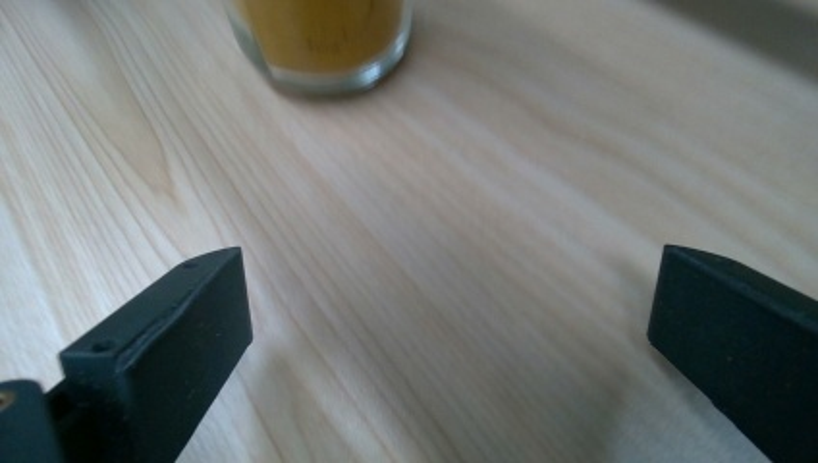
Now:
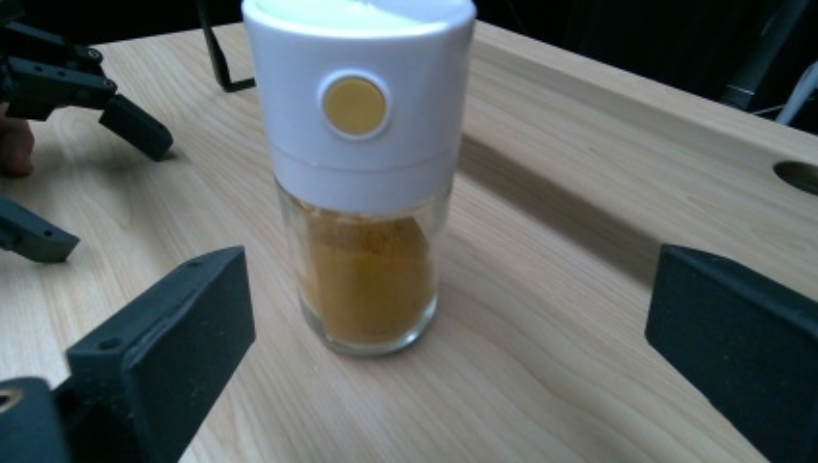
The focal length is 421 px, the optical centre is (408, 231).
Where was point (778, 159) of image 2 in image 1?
out of view
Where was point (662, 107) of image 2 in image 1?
out of view
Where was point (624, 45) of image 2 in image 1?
out of view
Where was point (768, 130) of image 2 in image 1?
out of view
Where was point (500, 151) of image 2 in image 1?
out of view
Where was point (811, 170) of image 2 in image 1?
out of view
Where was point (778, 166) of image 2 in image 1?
out of view
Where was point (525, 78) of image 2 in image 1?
out of view
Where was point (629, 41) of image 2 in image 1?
out of view
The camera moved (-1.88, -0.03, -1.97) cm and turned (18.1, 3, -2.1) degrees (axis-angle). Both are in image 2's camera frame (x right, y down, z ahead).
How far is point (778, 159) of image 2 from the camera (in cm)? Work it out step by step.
In image 1: out of view, so can't triangulate
Depth ≈ 34.5 cm
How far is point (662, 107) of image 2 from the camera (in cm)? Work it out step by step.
In image 1: out of view, so can't triangulate
Depth ≈ 41.6 cm
